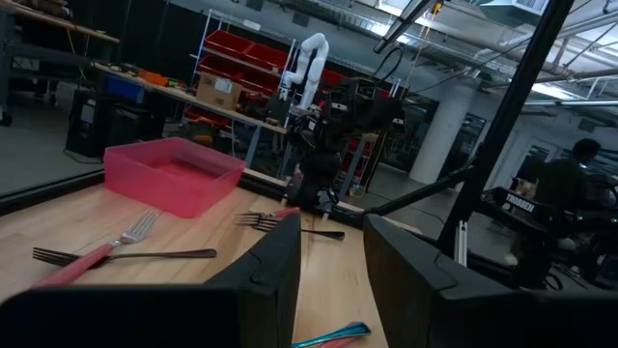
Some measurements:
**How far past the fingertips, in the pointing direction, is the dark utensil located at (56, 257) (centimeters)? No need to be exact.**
About 19 cm.

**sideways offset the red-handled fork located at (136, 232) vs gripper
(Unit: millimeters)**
Left: 261 mm.

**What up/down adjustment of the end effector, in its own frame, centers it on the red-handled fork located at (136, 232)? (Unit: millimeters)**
Down: 171 mm.

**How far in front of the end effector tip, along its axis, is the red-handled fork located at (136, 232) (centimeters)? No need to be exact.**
About 29 cm.

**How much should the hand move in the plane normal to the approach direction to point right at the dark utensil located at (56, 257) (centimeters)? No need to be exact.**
Left: 29 cm and down: 14 cm.

